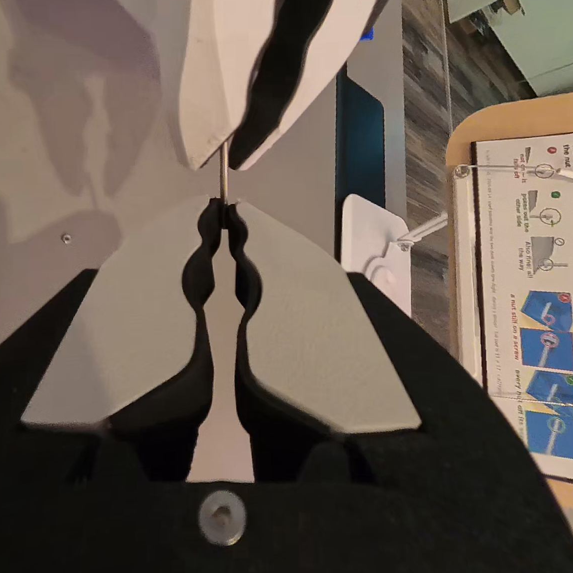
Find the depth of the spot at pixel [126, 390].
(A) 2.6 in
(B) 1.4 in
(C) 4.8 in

(A) 2.6 in

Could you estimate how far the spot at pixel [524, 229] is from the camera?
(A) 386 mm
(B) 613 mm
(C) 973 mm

(A) 386 mm

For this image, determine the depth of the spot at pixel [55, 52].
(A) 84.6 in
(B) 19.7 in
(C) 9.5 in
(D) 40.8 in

(C) 9.5 in

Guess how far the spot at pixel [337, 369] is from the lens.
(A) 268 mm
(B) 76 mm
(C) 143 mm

(B) 76 mm

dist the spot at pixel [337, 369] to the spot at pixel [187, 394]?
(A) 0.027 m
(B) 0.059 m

(A) 0.027 m

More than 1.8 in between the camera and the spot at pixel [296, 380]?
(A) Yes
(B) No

(A) Yes

